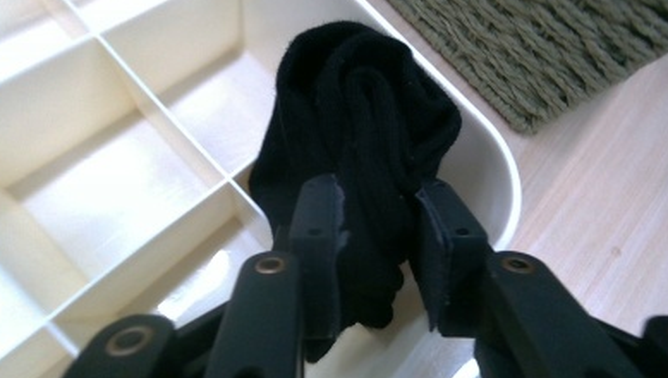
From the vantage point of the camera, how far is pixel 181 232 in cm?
12.2

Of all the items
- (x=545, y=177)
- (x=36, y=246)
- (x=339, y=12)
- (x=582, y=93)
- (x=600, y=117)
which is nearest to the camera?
(x=339, y=12)

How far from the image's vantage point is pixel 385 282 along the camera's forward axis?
0.086 m

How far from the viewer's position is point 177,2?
13.0 centimetres

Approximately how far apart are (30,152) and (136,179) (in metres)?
0.035

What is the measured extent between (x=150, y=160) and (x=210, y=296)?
61 millimetres

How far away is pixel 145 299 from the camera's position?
141mm

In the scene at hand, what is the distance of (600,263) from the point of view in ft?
0.634

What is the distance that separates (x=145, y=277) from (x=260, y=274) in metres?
0.084

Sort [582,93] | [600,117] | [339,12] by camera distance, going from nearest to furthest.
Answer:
1. [339,12]
2. [582,93]
3. [600,117]

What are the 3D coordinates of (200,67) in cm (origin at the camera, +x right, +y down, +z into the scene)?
(-6.1, -5.5, 16.9)

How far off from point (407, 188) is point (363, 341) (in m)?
0.093

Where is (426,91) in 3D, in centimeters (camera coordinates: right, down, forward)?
(2.2, -2.4, 8.9)

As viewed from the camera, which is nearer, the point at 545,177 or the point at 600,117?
the point at 545,177

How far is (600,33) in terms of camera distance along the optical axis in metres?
0.145

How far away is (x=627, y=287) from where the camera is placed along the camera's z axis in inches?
7.61

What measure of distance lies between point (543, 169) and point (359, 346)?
137 mm

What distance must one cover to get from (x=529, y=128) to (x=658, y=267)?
0.105 m

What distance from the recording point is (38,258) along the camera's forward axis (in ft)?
0.431

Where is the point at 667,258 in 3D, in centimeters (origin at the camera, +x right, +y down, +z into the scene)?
(18.6, 3.9, 20.4)

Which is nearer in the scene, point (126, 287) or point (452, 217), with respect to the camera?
point (452, 217)

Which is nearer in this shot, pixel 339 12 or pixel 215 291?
pixel 339 12

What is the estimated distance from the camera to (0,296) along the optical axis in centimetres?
13.2
